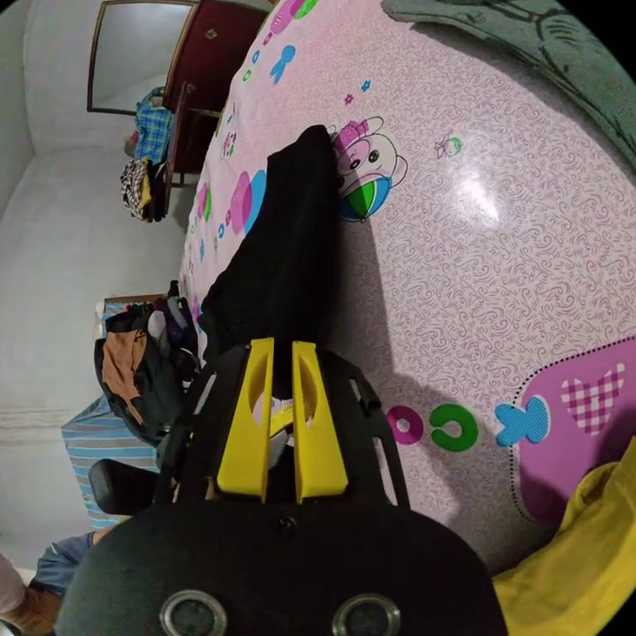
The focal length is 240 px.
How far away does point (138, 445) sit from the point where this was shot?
About 1344 mm from the camera.

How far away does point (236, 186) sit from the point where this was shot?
About 555 mm from the camera.

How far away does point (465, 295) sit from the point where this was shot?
About 178 mm from the camera.

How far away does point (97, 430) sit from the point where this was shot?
About 1219 mm from the camera.

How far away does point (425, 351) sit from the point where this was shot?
About 208 mm from the camera.

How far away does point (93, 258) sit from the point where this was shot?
About 2078 mm from the camera.

